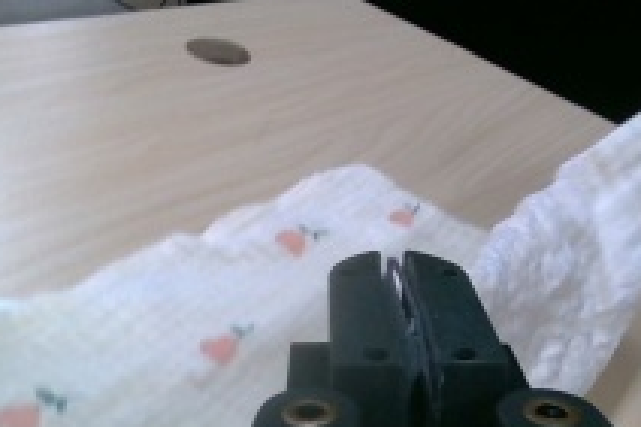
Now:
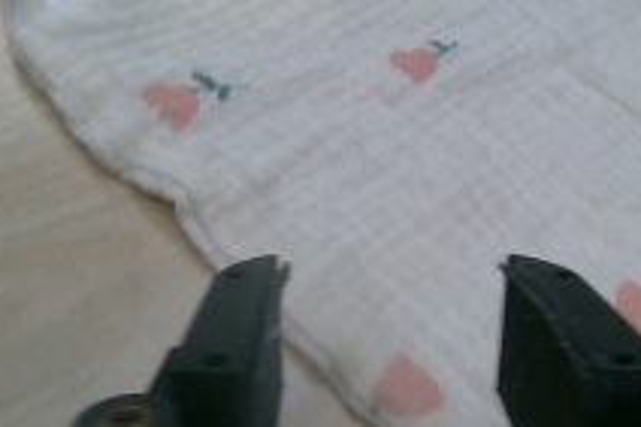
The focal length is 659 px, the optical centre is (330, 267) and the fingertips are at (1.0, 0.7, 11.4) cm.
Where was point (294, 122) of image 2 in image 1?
[120, 419]
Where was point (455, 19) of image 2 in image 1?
[252, 304]
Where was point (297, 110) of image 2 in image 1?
[123, 408]
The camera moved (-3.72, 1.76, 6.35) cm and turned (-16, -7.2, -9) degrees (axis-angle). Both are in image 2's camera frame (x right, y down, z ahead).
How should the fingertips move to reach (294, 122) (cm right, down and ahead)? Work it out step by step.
In image 1: (120, 419)
Lens distortion: small
Without the rotation = (120, 419) rotated by (16, 7.2, 9) degrees = (205, 205)
Disparity in x = 205 - 294 = -89 px
Pixels from centre = 205 - 330 = -125 px
Depth = (focal length · move right - pixels from centre · move ahead) / disparity = (659 · (-3.72) - (-125) · 6.35) / (-89) = (-2451.48 - (-793.75)) / (-89) = -1657.73 / (-89) = 18.6 cm
Right of the camera = (x - centre x) · depth / focal length = (294 - 330) · 18.6 / 659 = -1.0 cm
Down from the camera = (y - centre y) · depth / focal length = (122 - 267) · 18.6 / 659 = -4.1 cm
From the fingertips = (right, down, depth) - fingertips = (-1.0, -4.1, 18.6) - (1.0, 0.7, 11.4) = (-2.0, -4.8, 7.2) cm
Would closing now pinch that exact spot? no
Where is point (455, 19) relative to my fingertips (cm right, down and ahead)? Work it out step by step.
In image 1: (252, 304)
Lens distortion: small
Without the rotation = (252, 304) rotated by (16, 7.2, 9) degrees = (344, 112)
Disparity in x = 344 - 455 = -111 px
Pixels from centre = 344 - 330 = 14 px
Depth = (focal length · move right - pixels from centre · move ahead) / disparity = (659 · (-3.72) - 14 · 6.35) / (-111) = (-2451.48 - 88.9) / (-111) = -2540.38 / (-111) = 22.9 cm
Right of the camera = (x - centre x) · depth / focal length = (455 - 330) · 22.9 / 659 = 4.3 cm
Down from the camera = (y - centre y) · depth / focal length = (19 - 267) · 22.9 / 659 = -8.6 cm
From the fingertips = (right, down, depth) - fingertips = (4.3, -8.6, 22.9) - (1.0, 0.7, 11.4) = (3.3, -9.3, 11.5) cm
Would closing now pinch that exact spot? no
